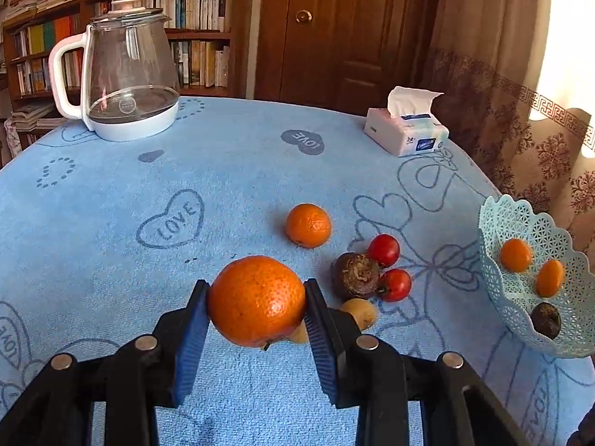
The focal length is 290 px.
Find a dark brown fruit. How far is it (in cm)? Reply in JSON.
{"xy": [355, 272], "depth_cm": 21.1}
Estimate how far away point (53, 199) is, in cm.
26.9
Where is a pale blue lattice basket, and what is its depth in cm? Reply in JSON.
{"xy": [503, 219], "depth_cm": 25.7}
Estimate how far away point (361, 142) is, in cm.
43.1
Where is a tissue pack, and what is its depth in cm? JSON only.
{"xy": [406, 127], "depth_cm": 38.8}
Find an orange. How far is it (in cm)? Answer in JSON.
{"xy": [255, 302], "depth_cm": 9.8}
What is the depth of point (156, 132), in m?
0.402
